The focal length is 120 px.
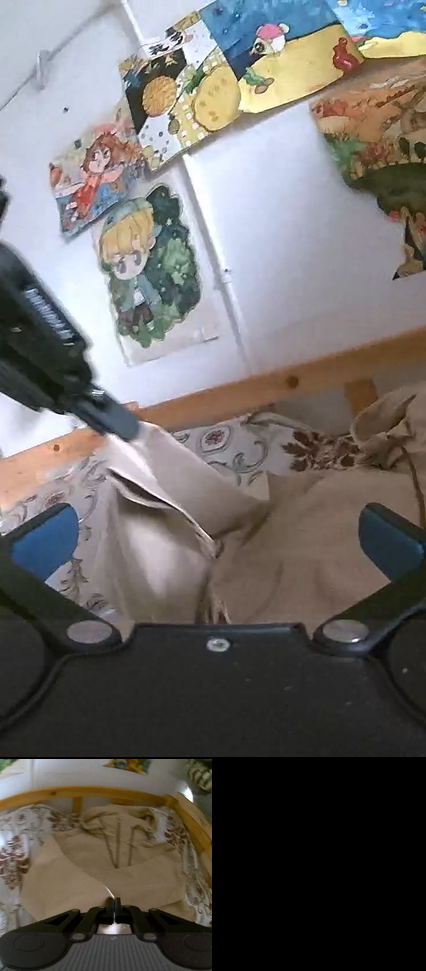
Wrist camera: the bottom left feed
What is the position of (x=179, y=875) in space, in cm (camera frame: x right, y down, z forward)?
(30.9, 4.2, 44.0)

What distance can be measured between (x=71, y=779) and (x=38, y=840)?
31.2 centimetres

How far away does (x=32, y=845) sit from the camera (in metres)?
0.399

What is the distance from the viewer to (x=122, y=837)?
17.47 inches

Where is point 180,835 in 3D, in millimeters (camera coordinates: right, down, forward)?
(359, -146, 495)

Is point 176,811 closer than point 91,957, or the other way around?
point 91,957

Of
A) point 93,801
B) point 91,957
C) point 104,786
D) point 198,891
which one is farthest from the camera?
point 93,801

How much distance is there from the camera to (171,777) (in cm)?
49.3

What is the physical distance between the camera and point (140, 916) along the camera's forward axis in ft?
0.268

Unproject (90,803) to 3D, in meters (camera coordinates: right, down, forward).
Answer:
(-0.078, -0.295, 0.524)

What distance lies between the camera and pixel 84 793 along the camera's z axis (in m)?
0.461

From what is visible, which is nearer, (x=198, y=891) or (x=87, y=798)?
(x=198, y=891)

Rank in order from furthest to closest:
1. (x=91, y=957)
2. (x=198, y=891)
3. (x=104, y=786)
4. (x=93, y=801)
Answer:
(x=93, y=801), (x=104, y=786), (x=198, y=891), (x=91, y=957)

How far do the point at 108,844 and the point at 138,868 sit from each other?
0.488ft

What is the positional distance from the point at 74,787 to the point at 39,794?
15.4cm

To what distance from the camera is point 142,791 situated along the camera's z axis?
0.568m

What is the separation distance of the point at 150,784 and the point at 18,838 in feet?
2.259

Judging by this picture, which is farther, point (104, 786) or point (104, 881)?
point (104, 786)

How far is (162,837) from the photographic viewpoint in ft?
1.582

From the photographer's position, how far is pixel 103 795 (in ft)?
1.605

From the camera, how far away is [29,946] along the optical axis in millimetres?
42

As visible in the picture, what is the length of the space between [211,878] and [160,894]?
321 millimetres

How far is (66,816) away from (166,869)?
0.490 metres
